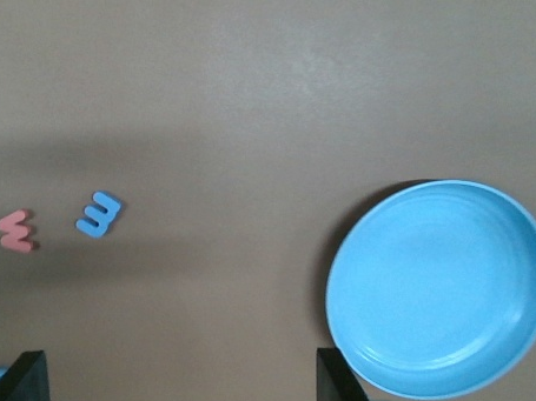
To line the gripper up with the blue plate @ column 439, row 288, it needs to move 21.8 centimeters right.
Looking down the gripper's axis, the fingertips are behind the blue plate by 23.9 centimeters.
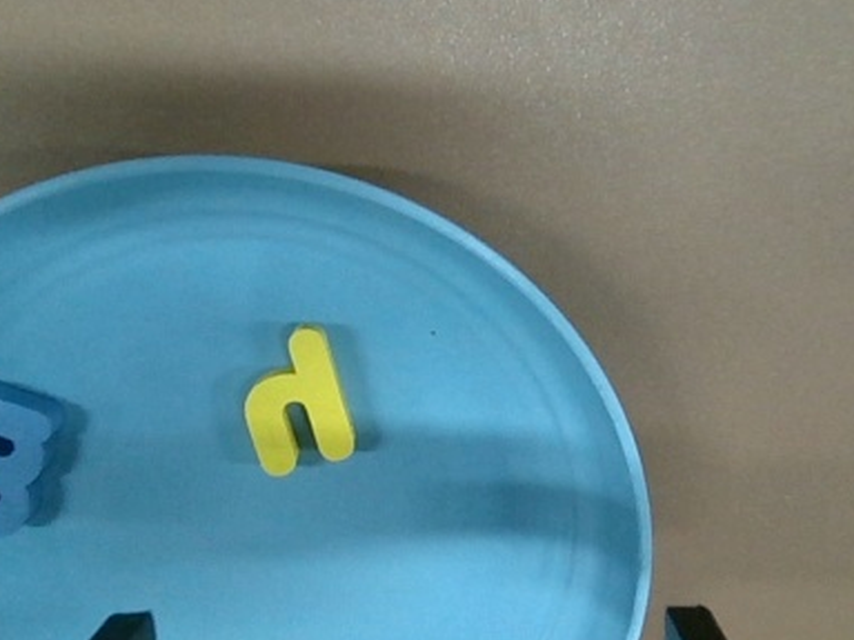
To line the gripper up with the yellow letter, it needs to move 2.6 centimeters left.
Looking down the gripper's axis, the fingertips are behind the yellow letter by 4.4 centimeters.
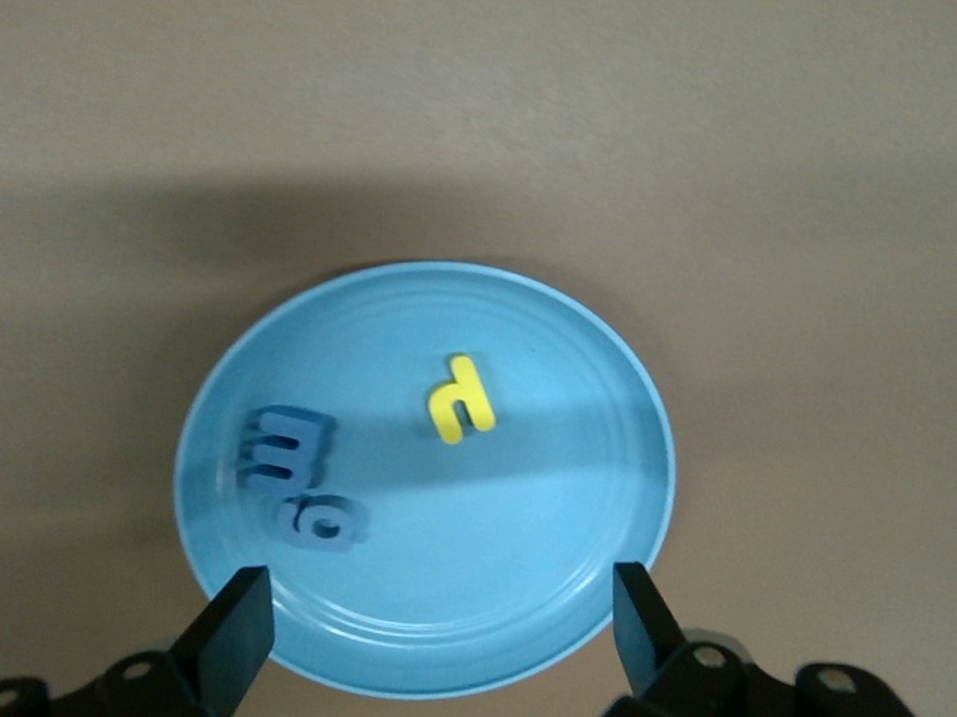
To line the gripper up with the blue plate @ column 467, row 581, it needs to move 0.5 centimeters right.
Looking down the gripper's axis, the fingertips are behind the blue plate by 9.8 centimeters.
